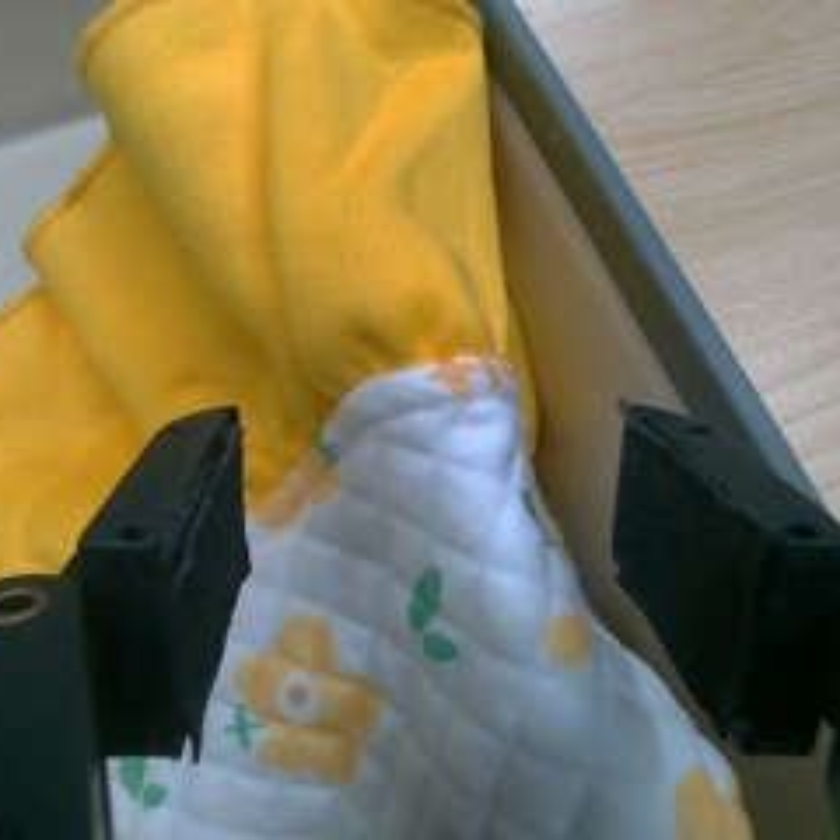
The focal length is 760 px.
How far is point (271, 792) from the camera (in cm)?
13.9
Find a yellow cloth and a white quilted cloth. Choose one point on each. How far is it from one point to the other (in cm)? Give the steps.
Yellow cloth: pixel (264, 253), depth ≈ 11.8 cm
White quilted cloth: pixel (439, 708), depth ≈ 11.3 cm
Difference in the image plane ≈ 7.4 cm
Depth difference = 11.8 − 11.3 = 0.5 cm
Distance = √(difference in the image plane² + depth difference²) = √(7.4² + 0.5²) = 7.4 cm
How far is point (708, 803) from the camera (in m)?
0.102
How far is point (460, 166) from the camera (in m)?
0.128
